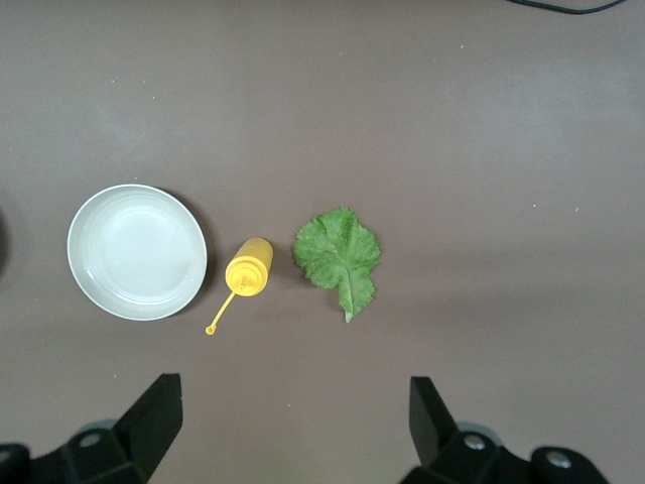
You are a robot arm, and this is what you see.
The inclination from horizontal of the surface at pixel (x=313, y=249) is 6 deg.
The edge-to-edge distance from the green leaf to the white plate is 12 cm.
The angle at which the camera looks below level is 80 deg.
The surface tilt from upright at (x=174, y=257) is 87 deg.
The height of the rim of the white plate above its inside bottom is 2 cm.
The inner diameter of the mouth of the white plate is 19 cm.
